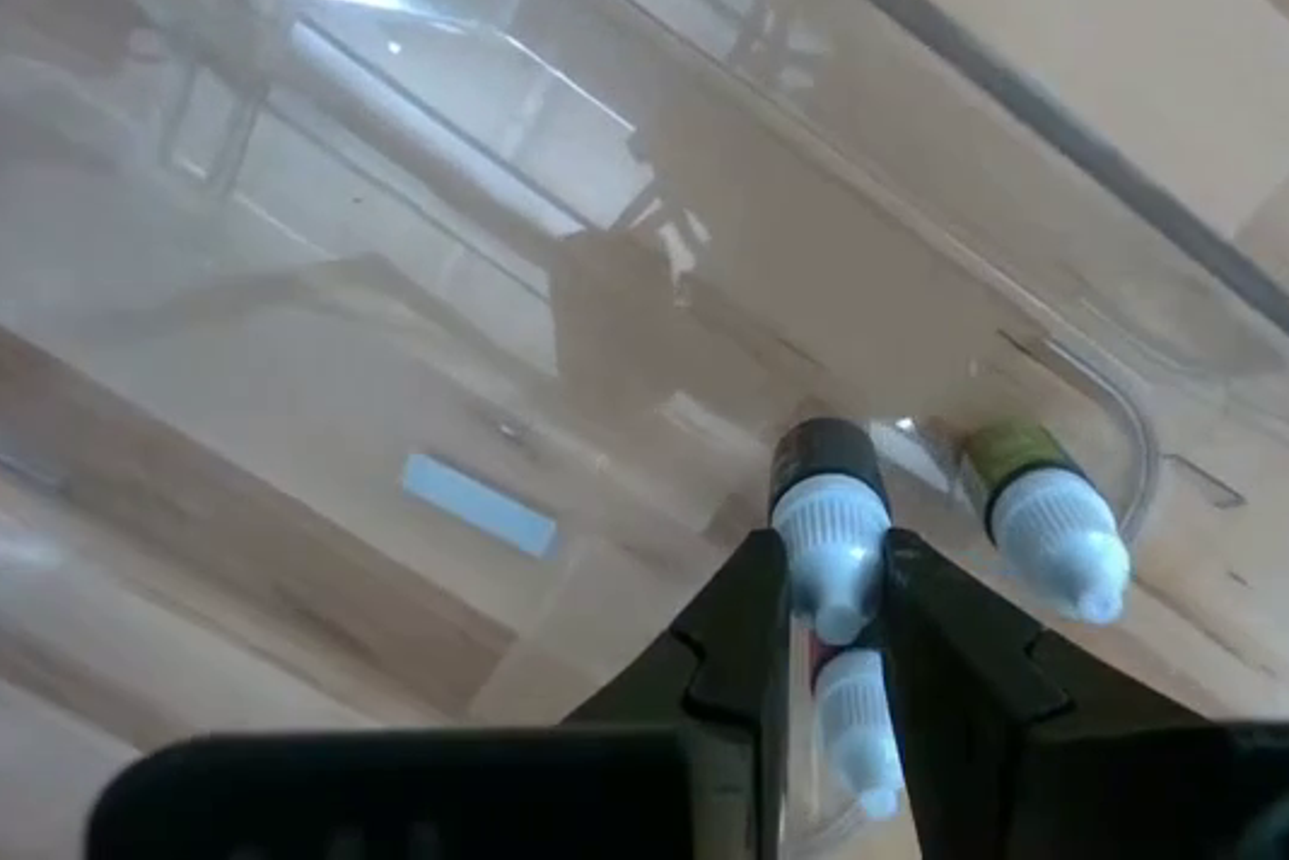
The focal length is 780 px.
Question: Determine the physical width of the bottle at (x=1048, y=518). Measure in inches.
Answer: ~0.7 in.

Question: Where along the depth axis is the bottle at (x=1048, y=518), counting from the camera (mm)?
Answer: ~118 mm.

